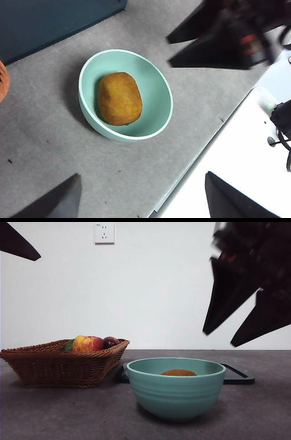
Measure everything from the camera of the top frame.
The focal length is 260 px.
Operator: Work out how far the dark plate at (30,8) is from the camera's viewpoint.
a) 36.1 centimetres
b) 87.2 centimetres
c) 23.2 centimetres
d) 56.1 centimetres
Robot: a)
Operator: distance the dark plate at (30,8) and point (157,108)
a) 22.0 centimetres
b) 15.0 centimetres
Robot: a)
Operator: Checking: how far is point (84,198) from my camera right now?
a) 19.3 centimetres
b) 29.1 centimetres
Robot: b)
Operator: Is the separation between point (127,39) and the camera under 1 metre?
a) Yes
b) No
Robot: a)
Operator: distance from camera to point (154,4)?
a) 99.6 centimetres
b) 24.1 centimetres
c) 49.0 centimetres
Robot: c)
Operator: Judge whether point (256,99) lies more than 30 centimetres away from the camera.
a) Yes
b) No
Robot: a)
